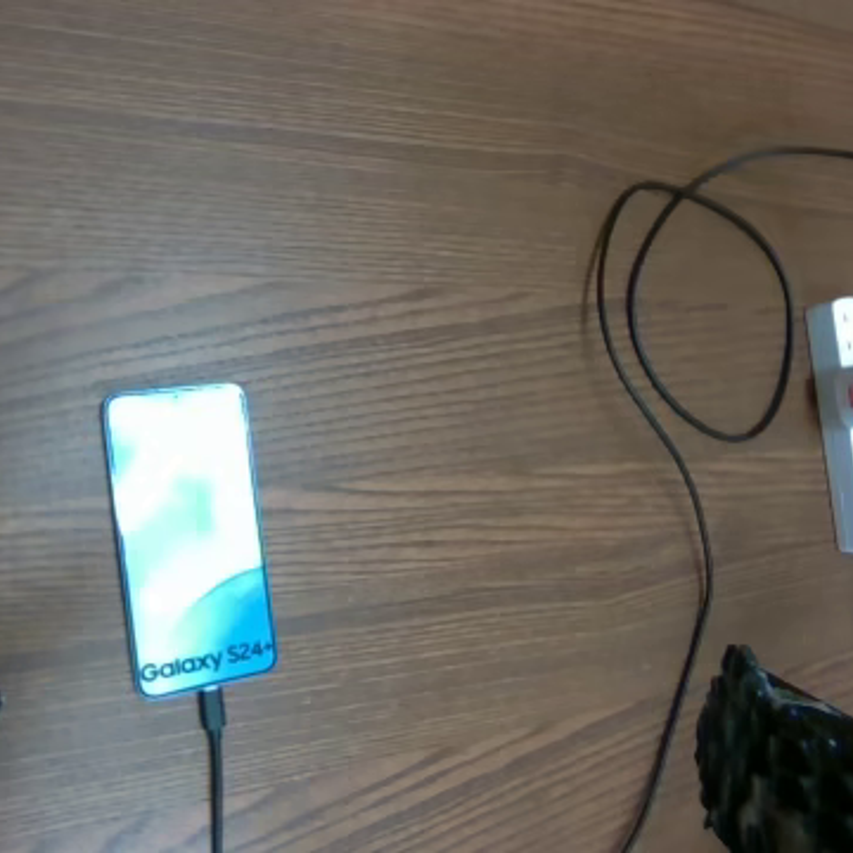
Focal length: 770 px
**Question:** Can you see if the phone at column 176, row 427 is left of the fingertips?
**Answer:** yes

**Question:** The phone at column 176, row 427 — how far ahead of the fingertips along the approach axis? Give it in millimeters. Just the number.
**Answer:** 296

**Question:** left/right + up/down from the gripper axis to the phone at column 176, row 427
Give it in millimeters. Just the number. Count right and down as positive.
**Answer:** (-92, 108)

